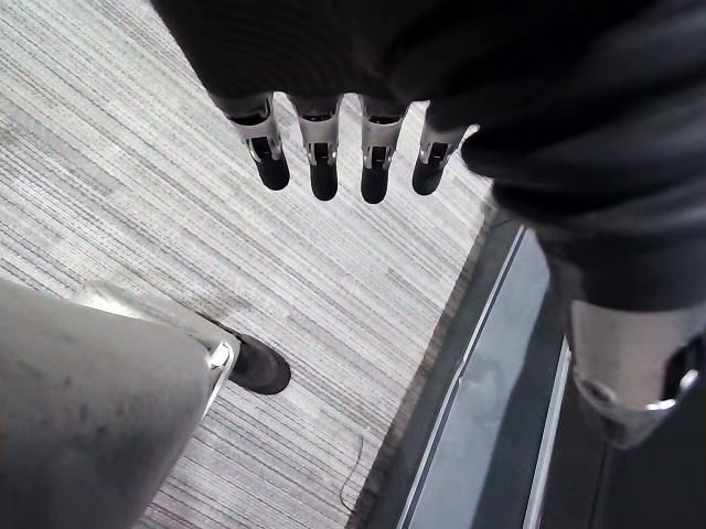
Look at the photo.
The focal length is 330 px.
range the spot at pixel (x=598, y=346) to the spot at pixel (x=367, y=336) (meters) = 0.530
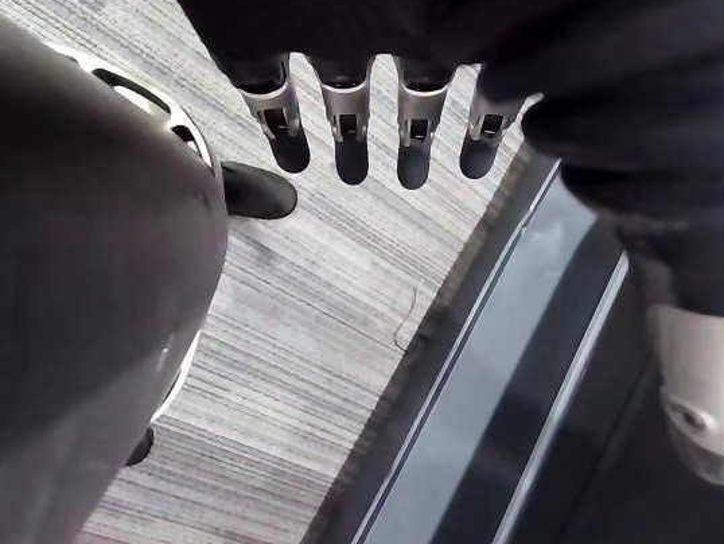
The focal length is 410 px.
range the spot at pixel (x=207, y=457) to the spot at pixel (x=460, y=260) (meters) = 0.470
